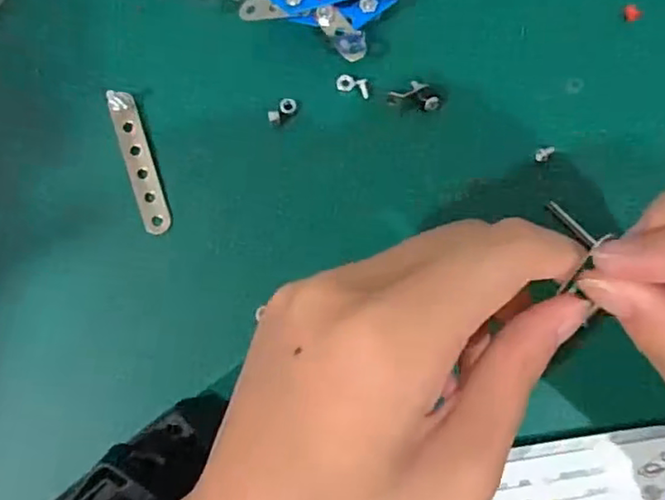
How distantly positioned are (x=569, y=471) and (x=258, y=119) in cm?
18.8

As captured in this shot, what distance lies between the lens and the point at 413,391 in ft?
0.427

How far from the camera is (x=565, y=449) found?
24.1cm

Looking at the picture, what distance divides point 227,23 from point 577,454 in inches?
8.82

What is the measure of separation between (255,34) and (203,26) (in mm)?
21

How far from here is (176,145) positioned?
25.3 centimetres

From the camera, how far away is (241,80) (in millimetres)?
254

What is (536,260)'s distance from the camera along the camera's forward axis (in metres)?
0.148

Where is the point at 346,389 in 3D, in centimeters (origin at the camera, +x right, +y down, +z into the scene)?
(0.3, 2.8, 13.0)

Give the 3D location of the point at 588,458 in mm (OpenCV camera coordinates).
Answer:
(102, 82, 242)

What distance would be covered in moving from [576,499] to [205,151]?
0.202 m

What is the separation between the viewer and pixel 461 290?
13.7cm

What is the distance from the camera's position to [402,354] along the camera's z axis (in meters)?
0.129

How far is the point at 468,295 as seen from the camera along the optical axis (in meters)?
0.138

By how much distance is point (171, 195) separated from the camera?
253mm

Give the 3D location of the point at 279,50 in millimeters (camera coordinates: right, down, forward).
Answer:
(-22, -84, 252)

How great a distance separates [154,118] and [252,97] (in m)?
0.040

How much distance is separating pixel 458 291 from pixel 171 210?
0.151 meters
